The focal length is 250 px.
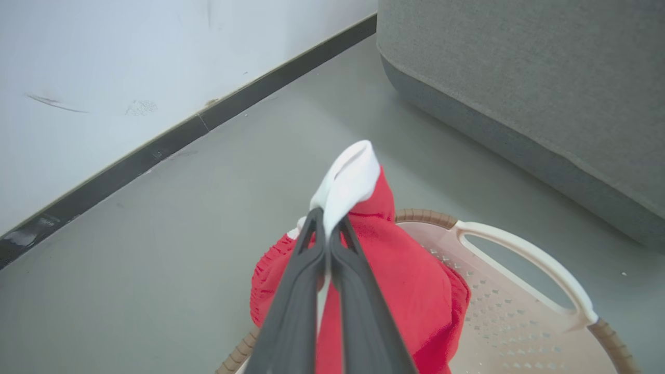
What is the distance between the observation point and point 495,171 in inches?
18.09

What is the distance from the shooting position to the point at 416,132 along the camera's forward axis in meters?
0.52

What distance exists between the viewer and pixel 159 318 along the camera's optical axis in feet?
1.27

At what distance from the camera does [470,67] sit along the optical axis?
0.32 meters

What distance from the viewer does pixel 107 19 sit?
0.35m

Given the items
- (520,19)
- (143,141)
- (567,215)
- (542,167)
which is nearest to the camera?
(520,19)

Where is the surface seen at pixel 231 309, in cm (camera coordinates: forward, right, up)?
(38.4, -15.4, -17.1)

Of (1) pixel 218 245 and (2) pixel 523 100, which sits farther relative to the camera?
(1) pixel 218 245

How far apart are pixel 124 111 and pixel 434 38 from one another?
1.741ft

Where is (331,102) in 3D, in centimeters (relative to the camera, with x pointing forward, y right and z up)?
(58.8, -0.1, 22.6)

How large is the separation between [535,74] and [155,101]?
598 millimetres

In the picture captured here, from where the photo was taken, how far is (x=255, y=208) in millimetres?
469

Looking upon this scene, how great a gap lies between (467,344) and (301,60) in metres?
0.65

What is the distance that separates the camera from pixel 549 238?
0.40 meters

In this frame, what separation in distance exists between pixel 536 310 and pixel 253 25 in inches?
24.59

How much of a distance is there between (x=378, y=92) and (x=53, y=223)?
28.92 inches

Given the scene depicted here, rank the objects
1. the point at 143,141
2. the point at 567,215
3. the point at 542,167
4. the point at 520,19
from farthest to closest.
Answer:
the point at 143,141, the point at 567,215, the point at 542,167, the point at 520,19

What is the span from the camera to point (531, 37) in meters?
0.25

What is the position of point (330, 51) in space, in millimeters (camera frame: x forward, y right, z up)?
(652, -5, 386)

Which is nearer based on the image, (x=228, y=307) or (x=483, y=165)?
(x=228, y=307)

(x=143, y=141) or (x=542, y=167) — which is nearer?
(x=542, y=167)

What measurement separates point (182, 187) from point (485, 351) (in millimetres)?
566

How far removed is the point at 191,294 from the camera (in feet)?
1.32
